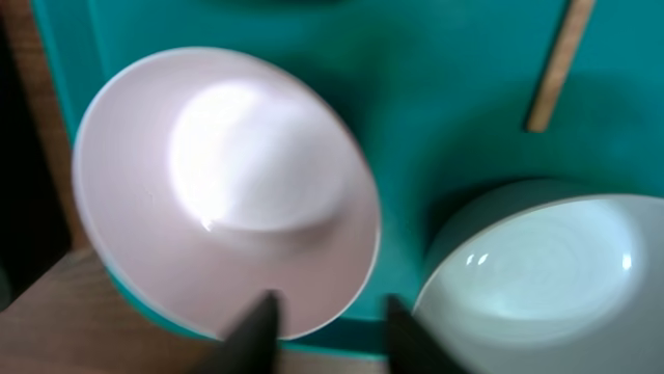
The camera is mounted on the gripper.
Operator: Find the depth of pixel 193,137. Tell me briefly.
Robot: The range from the camera to pixel 193,137 is 157 millimeters.
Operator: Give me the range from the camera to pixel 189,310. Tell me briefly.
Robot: Along the camera's viewing axis, pixel 189,310 is 159 millimeters out.
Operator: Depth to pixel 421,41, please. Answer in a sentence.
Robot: The distance between the camera and pixel 421,41 comes out to 138 millimeters.
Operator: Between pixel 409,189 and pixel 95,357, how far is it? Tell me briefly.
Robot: Between pixel 95,357 and pixel 409,189, the distance is 266 millimeters.
